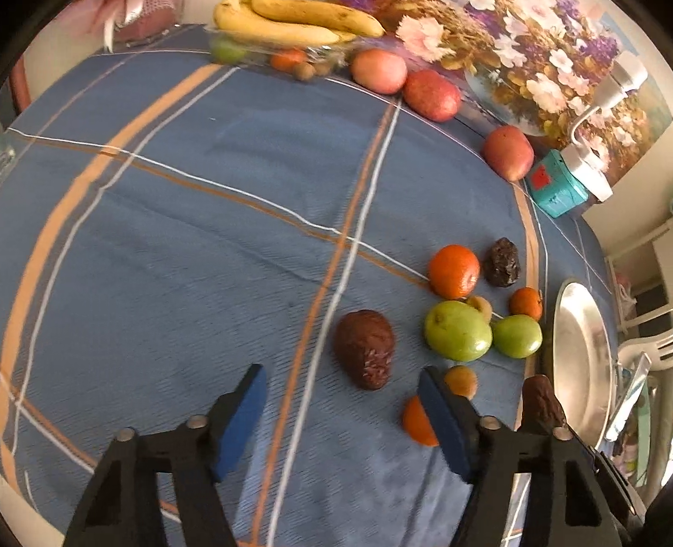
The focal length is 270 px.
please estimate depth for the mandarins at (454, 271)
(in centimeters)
16.9 centimeters
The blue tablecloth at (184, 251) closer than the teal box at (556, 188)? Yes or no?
Yes
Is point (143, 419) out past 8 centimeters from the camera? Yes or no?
Yes
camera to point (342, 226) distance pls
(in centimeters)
18.7 centimeters
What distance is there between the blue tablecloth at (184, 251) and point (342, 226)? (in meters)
0.108 meters
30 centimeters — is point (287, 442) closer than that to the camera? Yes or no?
Yes
